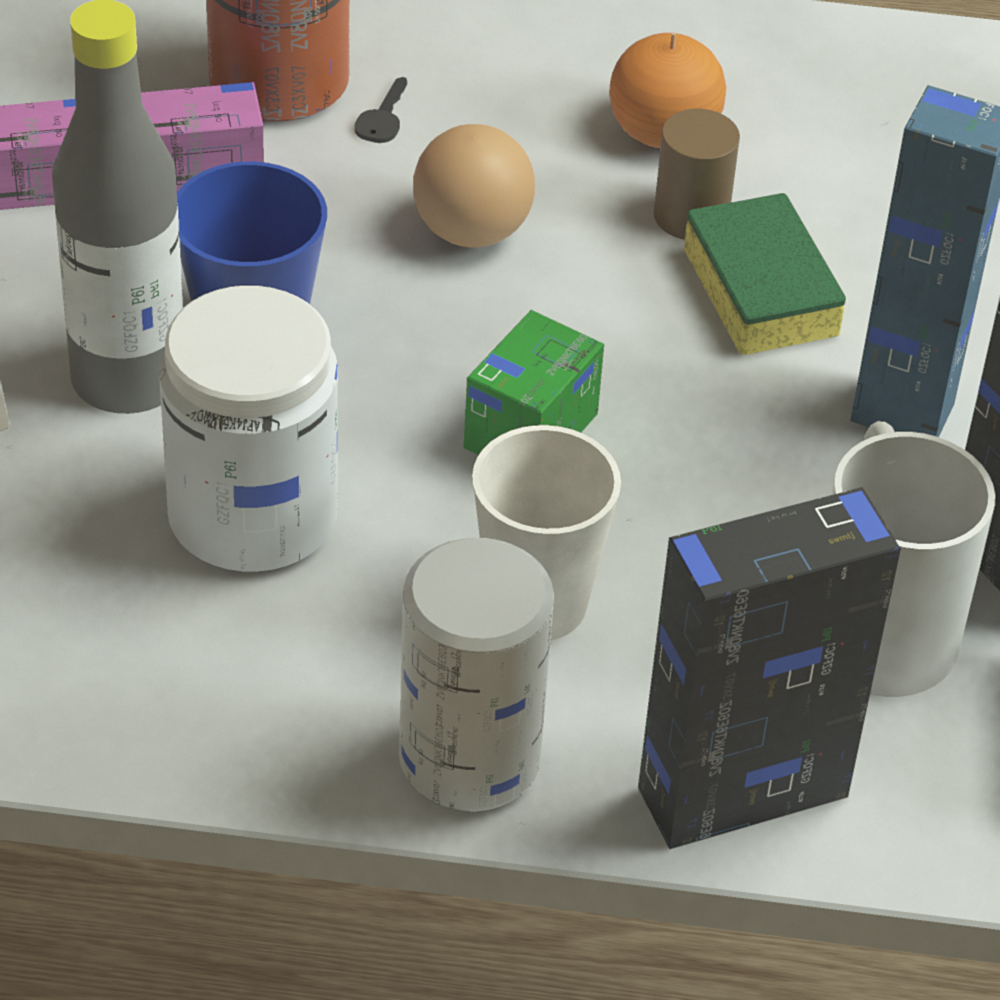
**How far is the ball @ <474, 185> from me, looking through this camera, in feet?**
5.1 feet

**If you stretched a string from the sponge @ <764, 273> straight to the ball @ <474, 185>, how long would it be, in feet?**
0.5 feet

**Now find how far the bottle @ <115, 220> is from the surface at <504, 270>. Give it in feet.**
0.9 feet

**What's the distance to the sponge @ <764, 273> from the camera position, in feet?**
5.1 feet

